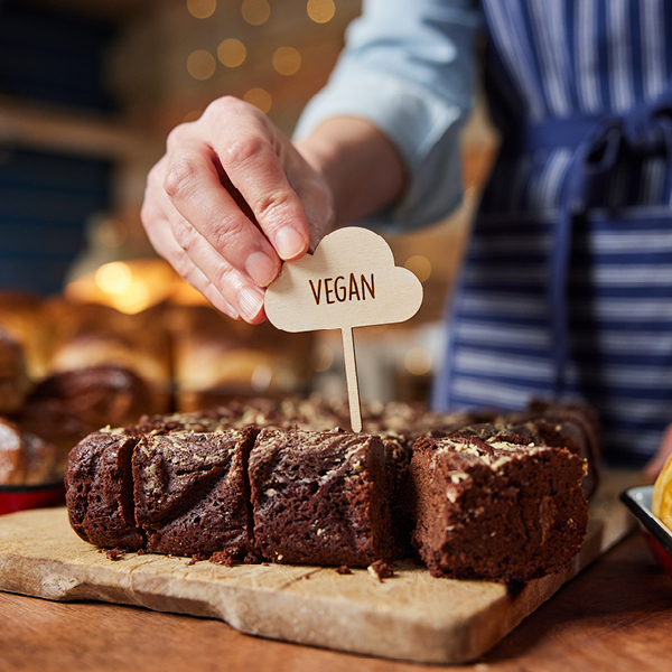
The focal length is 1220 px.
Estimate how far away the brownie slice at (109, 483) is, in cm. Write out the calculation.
Edges: (100, 431), (107, 547)
Physical size ≈ 4.8 cm
Apparent size = √((107 − 100)² + (547 − 431)²) = 116 px
Depth = focal length × physical size ÷ apparent size = 1220 × 4.8 ÷ 116 = 50.5 cm
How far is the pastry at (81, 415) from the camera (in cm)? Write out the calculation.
Edges: (25, 478), (150, 390)
Physical size ≈ 8.7 cm
Apparent size = √((150 − 25)² + (478 − 390)²) = 153 px
Depth = focal length × physical size ÷ apparent size = 1220 × 8.7 ÷ 153 = 69.4 cm
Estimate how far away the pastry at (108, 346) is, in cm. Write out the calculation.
Edges: (45, 302), (170, 408)
Physical size ≈ 14.3 cm
Apparent size = √((170 − 45)² + (408 − 302)²) = 164 px
Depth = focal length × physical size ÷ apparent size = 1220 × 14.3 ÷ 164 = 106.4 cm
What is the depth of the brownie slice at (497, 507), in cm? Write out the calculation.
Edges: (407, 505), (587, 505)
Physical size ≈ 6.8 cm
Apparent size = 587 − 407 = 180 px
Depth = focal length × physical size ÷ apparent size = 1220 × 6.8 ÷ 180 = 46.1 cm
